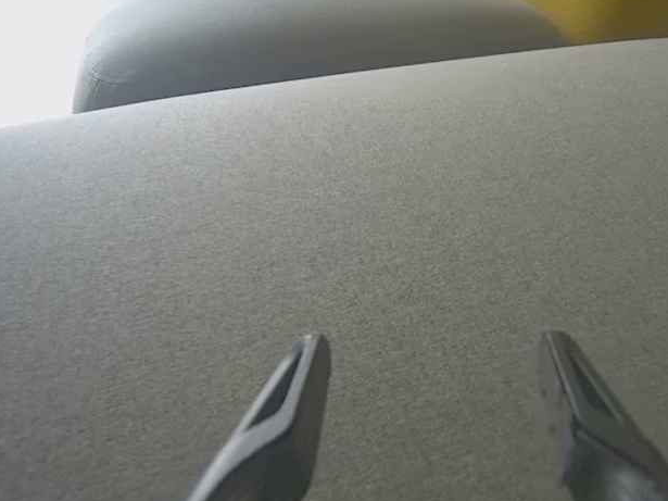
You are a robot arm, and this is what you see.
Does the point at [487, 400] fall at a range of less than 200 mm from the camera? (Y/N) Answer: Y
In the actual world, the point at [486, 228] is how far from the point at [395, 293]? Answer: approximately 53 mm
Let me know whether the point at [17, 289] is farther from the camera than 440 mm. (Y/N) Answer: N
